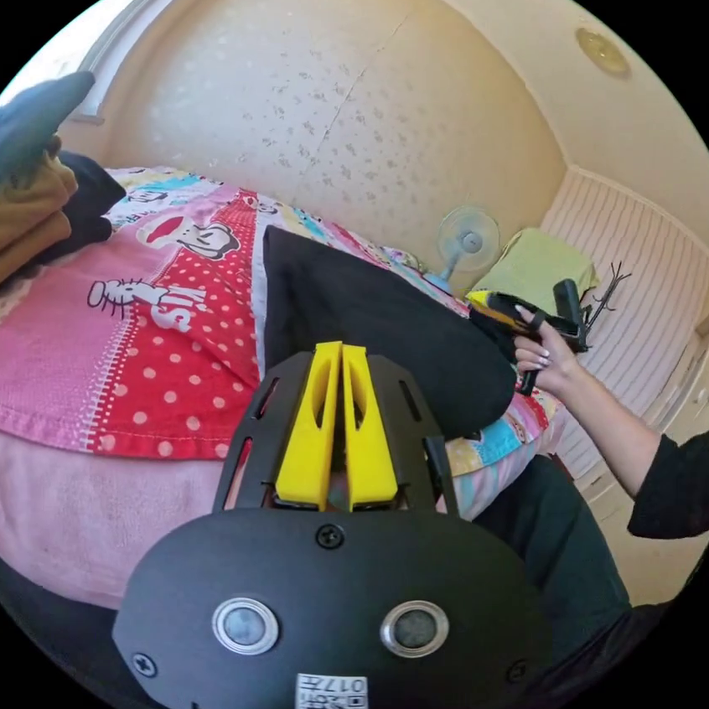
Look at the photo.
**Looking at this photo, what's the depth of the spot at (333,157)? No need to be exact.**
Depth: 127cm.

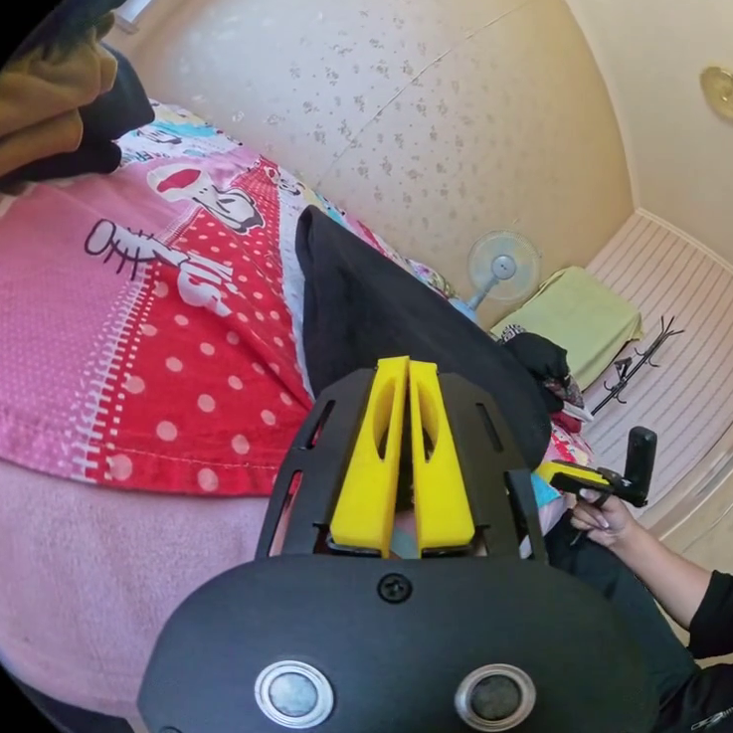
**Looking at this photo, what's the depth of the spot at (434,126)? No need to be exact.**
Depth: 130cm.

